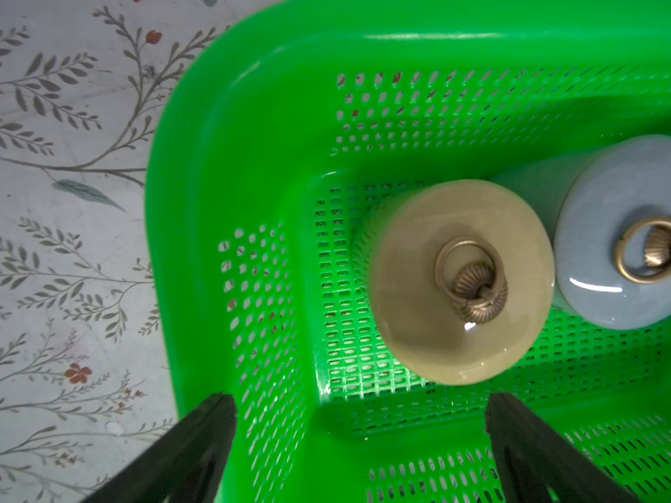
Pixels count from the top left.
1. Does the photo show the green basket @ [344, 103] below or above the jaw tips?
Above
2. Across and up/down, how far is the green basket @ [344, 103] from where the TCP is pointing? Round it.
Left by 1 cm, up by 9 cm
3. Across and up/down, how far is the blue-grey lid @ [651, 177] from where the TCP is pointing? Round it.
Right by 11 cm, up by 6 cm
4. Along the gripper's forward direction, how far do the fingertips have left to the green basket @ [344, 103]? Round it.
7 cm
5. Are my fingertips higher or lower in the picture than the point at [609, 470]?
Higher
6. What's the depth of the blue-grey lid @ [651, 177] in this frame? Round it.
11 cm
